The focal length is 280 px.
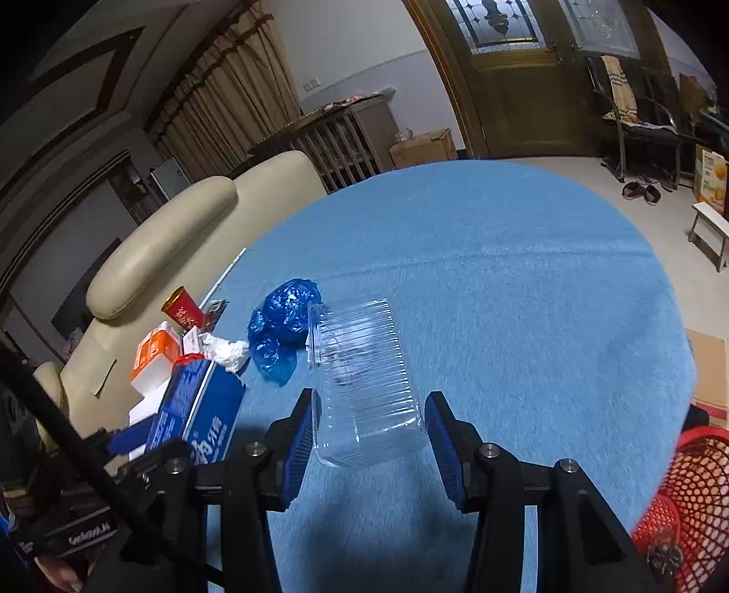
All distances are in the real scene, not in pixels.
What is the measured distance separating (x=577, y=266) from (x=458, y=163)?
430mm

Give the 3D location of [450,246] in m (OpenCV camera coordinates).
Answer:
(0.104, -0.095, 0.337)

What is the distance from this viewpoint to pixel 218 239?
0.661 metres

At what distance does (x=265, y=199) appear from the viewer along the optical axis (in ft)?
2.521

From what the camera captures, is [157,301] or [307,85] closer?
[157,301]

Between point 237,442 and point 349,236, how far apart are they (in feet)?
1.197

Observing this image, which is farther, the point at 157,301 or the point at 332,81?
the point at 332,81

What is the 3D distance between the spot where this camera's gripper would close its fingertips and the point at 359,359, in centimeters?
2.1

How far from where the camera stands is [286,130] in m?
1.755

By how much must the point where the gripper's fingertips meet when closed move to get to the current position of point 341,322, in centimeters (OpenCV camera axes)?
(-1.5, -3.6, 1.0)

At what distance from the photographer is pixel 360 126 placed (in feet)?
5.391

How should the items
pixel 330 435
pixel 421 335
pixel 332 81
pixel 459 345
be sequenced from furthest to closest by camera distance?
pixel 332 81
pixel 421 335
pixel 459 345
pixel 330 435

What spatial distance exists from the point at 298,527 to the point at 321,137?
226.1 centimetres

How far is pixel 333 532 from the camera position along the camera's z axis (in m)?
0.163

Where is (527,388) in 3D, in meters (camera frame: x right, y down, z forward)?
(0.118, 0.050, 0.181)

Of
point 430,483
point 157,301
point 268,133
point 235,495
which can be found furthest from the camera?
point 268,133

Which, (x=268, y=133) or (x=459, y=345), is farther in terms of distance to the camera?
(x=268, y=133)

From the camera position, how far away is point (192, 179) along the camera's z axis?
3.240m

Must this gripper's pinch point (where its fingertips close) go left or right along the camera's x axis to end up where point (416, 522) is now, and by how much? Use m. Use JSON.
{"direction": "right", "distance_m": 0.031}

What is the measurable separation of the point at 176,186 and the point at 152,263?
402.5 cm

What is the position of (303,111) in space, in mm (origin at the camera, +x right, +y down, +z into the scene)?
(-666, -2131, 2203)

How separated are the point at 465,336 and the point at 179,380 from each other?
24.2 centimetres

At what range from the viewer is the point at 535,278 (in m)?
0.245

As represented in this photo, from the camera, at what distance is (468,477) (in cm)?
6.8

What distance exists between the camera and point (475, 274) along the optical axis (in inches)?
11.19

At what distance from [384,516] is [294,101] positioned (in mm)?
3137

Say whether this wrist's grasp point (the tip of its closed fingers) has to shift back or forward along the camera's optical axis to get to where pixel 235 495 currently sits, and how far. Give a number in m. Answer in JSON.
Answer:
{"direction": "back", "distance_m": 0.073}
